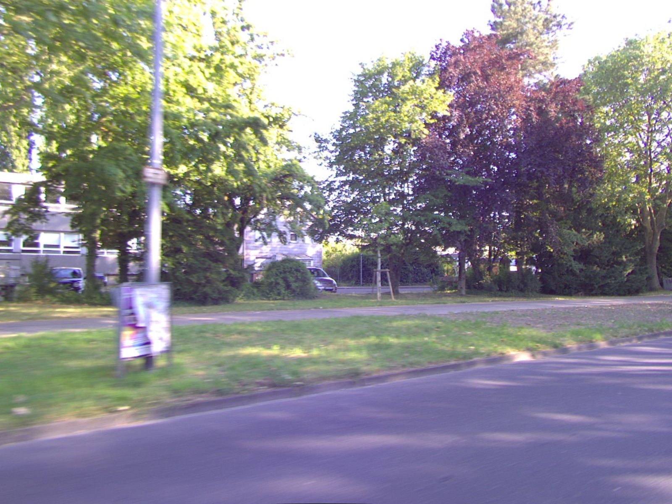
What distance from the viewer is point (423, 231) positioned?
2333 cm

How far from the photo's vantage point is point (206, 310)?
11.8 meters

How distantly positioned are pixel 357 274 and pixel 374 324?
3148 cm

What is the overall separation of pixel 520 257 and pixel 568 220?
443cm

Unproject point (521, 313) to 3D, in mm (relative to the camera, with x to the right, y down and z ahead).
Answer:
(5832, 1872, 13151)

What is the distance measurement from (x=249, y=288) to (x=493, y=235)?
16.8 meters

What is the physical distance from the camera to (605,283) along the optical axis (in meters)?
27.8

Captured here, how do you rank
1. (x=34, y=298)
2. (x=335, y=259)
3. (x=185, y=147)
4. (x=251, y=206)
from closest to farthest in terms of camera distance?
(x=185, y=147) < (x=34, y=298) < (x=251, y=206) < (x=335, y=259)

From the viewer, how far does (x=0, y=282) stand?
16210 mm

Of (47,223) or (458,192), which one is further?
(47,223)

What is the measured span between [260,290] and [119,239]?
6192 millimetres

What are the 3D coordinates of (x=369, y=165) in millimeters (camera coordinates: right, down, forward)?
(1697, -4278, 21324)

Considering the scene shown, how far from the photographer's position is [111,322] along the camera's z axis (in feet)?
28.9

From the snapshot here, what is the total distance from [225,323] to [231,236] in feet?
25.5

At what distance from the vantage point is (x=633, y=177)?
3578cm

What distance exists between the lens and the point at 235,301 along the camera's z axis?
14.9 meters

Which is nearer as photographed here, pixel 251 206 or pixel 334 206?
pixel 251 206

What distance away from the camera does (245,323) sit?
29.6 feet

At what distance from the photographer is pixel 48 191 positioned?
17.6m

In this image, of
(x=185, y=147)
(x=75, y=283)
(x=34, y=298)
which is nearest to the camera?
(x=185, y=147)

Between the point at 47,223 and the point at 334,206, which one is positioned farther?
the point at 47,223

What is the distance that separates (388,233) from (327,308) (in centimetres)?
1052

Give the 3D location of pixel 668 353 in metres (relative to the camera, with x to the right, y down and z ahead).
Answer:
(6.34, 1.85, 8.04)
